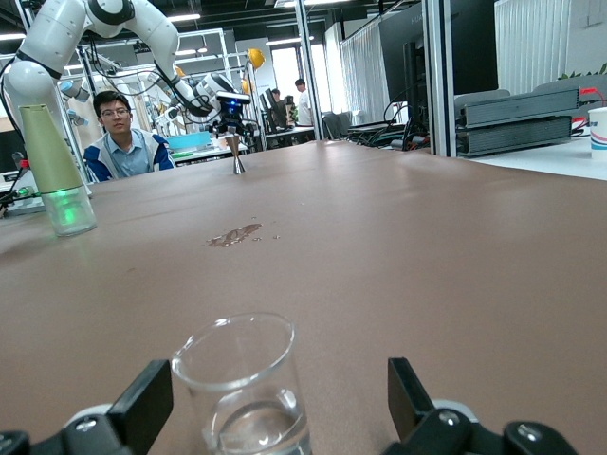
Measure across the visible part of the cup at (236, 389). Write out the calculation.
Real size ≈ 6.0 cm
Edge pixels: (191, 396), (297, 381)
Size in the image = √((297 − 191)² + (396 − 381)²) = 107 px
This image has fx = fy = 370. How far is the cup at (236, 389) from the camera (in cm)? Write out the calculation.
Distance from the camera = focal length × real size ÷ size in the image = 370 × 6.0 ÷ 107 = 20.7 cm
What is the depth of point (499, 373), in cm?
19.1
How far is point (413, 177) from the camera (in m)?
0.674
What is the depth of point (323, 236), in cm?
44.7
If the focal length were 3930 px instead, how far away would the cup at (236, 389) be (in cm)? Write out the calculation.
Distance from the camera = focal length × real size ÷ size in the image = 3930 × 6.0 ÷ 107 = 220.4 cm
